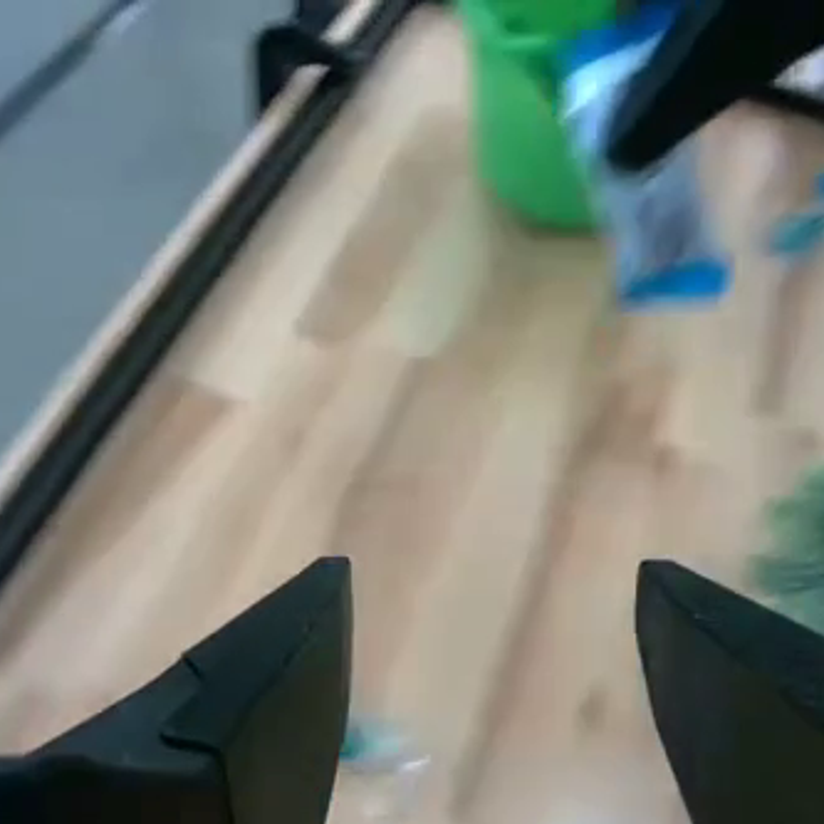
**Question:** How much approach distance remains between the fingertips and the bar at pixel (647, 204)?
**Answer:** approximately 12.1 cm

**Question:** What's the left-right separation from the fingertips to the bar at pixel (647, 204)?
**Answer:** right: 4.7 cm

